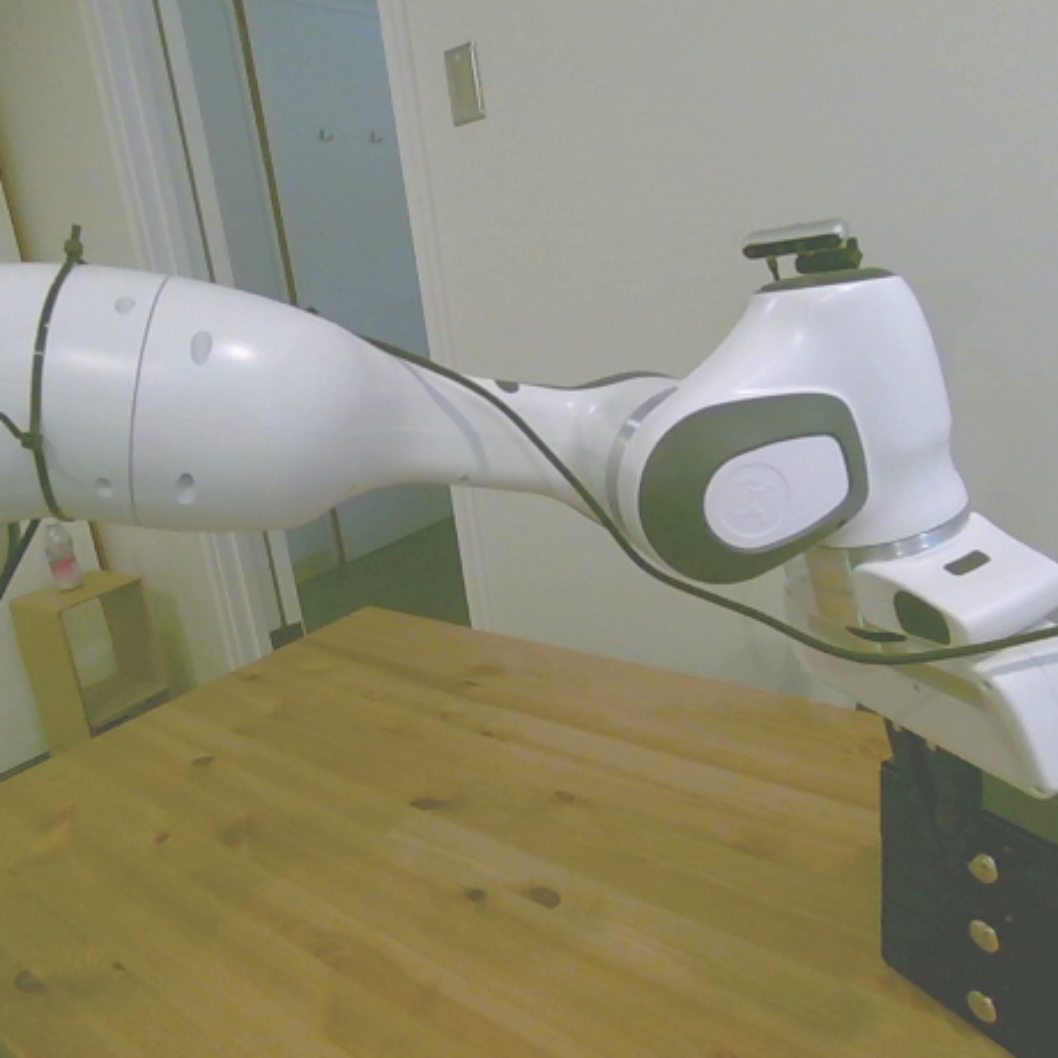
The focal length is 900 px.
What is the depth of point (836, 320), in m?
0.413
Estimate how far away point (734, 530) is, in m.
0.403
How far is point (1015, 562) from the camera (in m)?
0.421
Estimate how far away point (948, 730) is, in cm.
46.1
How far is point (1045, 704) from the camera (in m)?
0.399
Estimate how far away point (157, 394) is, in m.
0.339
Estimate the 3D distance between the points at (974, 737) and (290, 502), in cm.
34.6
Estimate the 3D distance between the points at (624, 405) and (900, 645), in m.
0.188
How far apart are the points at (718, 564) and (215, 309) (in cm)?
24.1
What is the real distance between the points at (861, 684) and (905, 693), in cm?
4.0
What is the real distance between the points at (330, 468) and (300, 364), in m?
0.047
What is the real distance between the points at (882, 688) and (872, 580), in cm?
9.8
